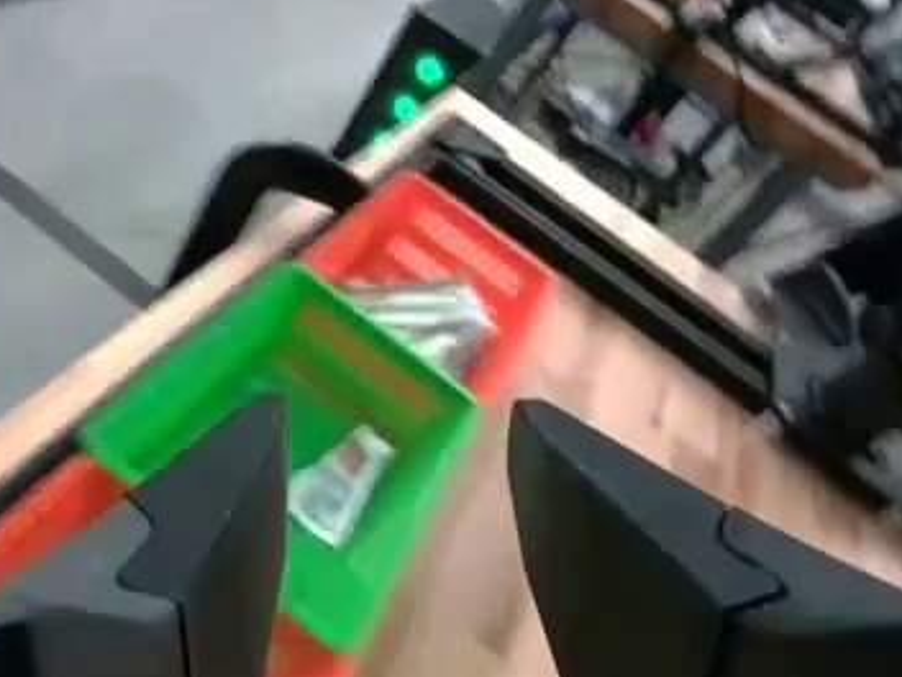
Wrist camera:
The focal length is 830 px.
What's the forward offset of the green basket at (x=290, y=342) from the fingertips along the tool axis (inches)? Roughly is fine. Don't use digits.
Eleven inches.
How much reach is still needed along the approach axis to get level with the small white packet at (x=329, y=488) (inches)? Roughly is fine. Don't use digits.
Nine inches.
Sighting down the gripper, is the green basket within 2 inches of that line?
No.
